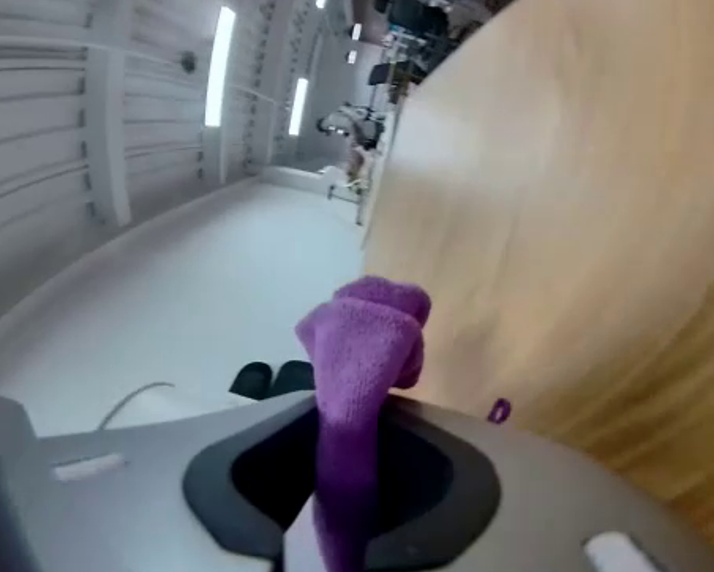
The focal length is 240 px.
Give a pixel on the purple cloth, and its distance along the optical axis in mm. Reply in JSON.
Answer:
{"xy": [360, 342], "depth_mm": 92}

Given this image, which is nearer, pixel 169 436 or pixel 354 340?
pixel 169 436

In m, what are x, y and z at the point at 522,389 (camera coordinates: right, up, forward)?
(0.103, -0.065, 0.127)

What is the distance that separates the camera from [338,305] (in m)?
0.098

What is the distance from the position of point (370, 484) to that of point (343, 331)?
0.065 m

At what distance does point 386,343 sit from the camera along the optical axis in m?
0.092

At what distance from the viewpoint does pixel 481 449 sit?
0.058m

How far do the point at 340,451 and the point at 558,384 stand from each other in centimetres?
11.7

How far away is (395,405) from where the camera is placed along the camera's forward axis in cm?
9.0

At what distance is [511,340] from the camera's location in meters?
0.149

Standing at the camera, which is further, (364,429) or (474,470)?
(364,429)

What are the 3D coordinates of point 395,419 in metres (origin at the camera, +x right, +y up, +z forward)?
(0.014, -0.048, 0.080)

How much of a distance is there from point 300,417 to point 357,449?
27mm

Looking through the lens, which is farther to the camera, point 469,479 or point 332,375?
point 332,375

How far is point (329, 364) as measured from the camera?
0.301ft

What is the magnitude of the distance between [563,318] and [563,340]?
0.50 inches

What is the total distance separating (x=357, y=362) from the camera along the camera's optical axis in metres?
0.090

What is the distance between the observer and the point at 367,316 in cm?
9.5
